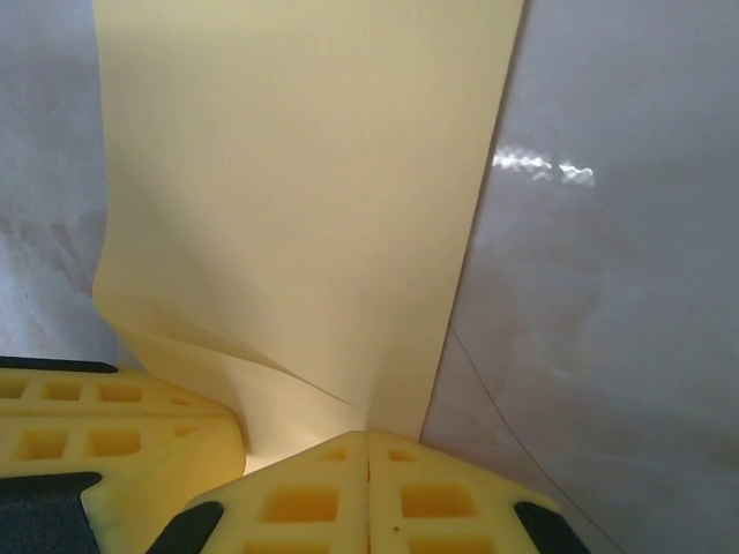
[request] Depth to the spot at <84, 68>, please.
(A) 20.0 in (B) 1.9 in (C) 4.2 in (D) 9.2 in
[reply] C
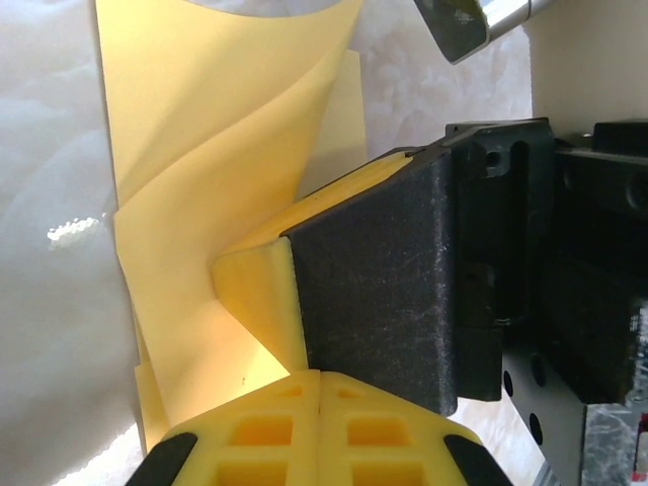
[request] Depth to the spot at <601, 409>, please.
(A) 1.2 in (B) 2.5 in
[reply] B
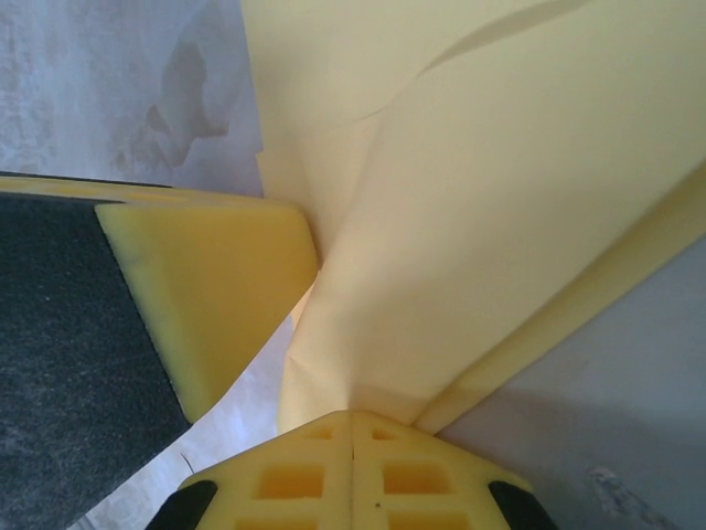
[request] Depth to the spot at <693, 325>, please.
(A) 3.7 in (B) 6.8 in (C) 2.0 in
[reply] C
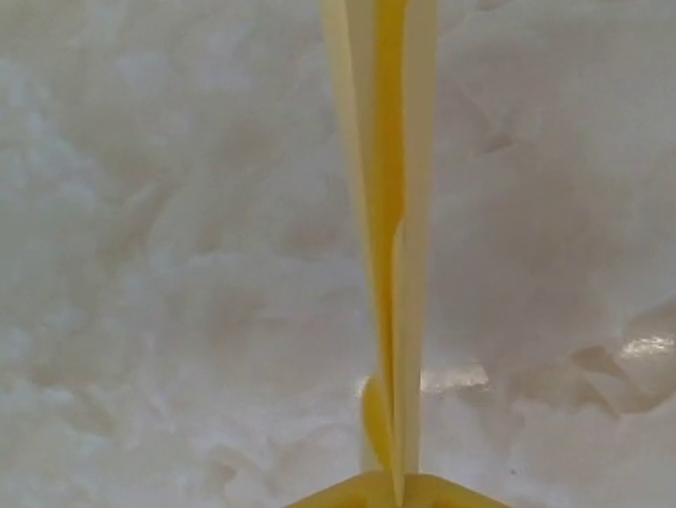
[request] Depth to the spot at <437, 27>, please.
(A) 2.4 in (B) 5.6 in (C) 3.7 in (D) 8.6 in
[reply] D
